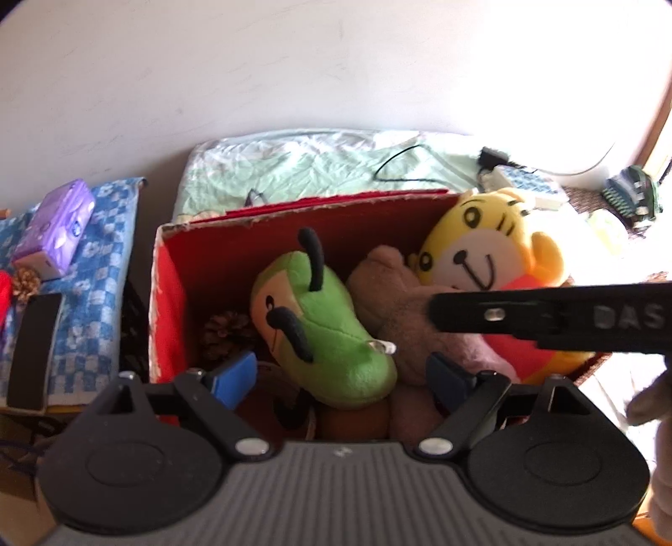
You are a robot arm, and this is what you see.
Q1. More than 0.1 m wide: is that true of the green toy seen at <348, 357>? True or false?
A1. false

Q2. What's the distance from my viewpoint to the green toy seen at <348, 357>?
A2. roughly 171 mm

